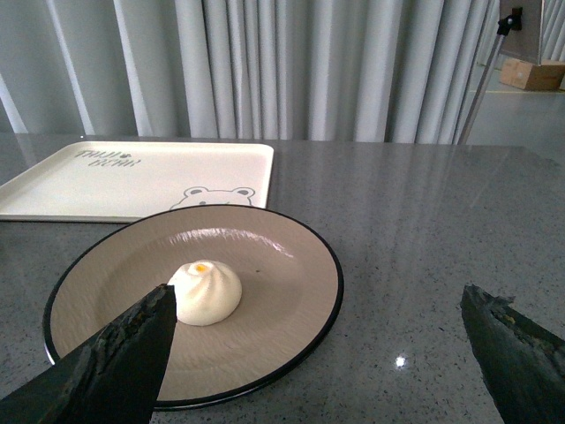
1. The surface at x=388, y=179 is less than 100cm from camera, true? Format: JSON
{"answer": true}
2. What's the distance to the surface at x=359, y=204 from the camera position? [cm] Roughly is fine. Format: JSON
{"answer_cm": 48}
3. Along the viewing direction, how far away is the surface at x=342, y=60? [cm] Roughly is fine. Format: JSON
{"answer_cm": 66}
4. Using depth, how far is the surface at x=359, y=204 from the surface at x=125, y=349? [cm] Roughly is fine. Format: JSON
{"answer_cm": 43}
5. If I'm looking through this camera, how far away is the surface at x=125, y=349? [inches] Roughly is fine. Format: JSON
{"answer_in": 3}
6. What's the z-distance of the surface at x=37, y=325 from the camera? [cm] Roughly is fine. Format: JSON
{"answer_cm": 29}
